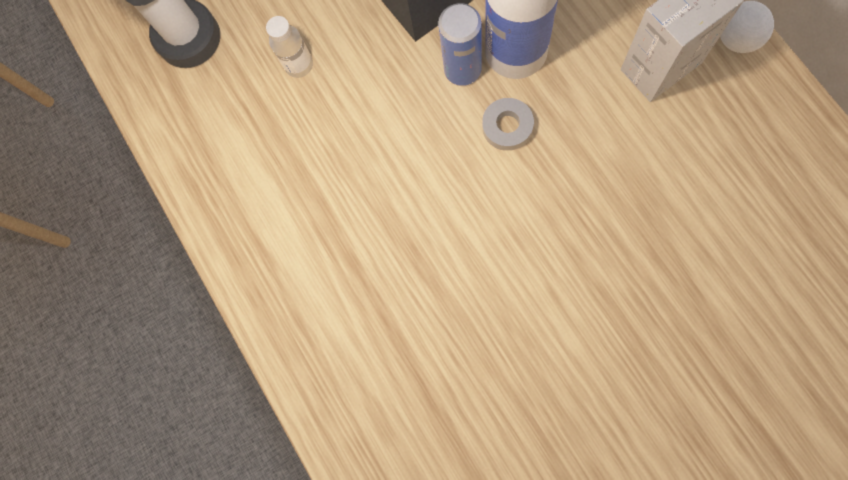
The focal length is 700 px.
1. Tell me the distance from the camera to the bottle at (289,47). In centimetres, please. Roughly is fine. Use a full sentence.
The camera's distance to the bottle at (289,47) comes out to 93 cm.
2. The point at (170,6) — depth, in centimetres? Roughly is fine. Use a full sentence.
Looking through the camera, the point at (170,6) is about 92 cm away.
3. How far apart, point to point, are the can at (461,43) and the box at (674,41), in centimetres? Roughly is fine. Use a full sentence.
The direct distance between the can at (461,43) and the box at (674,41) works out to 25 cm.
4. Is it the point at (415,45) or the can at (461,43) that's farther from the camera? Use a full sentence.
Depth comparison of the point at (415,45) and the can at (461,43): the farther is the point at (415,45).
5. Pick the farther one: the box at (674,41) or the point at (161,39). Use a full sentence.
Of the box at (674,41) and the point at (161,39), the one farther from the camera is the point at (161,39).
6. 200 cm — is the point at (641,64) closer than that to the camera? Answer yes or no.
Yes
